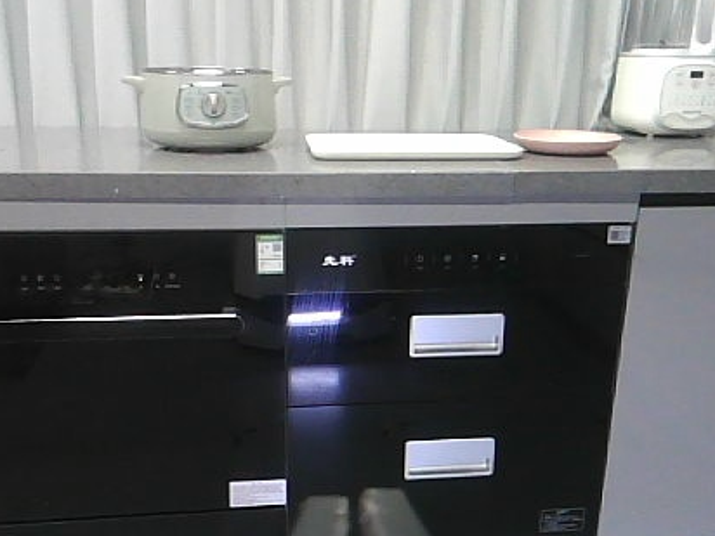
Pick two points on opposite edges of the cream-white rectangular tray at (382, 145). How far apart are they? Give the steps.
Physical size ≈ 38.5 cm
Endpoints: (308, 145), (519, 145)
Size in pixels = 519 - 308 = 211 px
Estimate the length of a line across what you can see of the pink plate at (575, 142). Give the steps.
Physical size ≈ 17.7 cm
Endpoints: (515, 139), (616, 145)
Size in pixels = sqrt((616 - 515)^2 + (145 - 139)^2) = 101 px
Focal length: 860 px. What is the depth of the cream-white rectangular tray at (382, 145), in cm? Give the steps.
Distance = focal length * physical size / size in pixels = 860 * 38.5 / 211 = 156.9 cm
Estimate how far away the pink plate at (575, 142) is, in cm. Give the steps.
Distance = focal length * physical size / size in pixels = 860 * 17.7 / 101 = 150.7 cm
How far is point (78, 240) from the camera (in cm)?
132.8
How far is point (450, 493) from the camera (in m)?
1.576
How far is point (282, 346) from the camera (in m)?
1.432
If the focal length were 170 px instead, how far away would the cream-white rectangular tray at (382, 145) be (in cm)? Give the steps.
Distance = focal length * physical size / size in pixels = 170 * 38.5 / 211 = 31.0 cm
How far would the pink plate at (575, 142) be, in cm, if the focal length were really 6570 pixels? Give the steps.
Distance = focal length * physical size / size in pixels = 6570 * 17.7 / 101 = 1151.4 cm
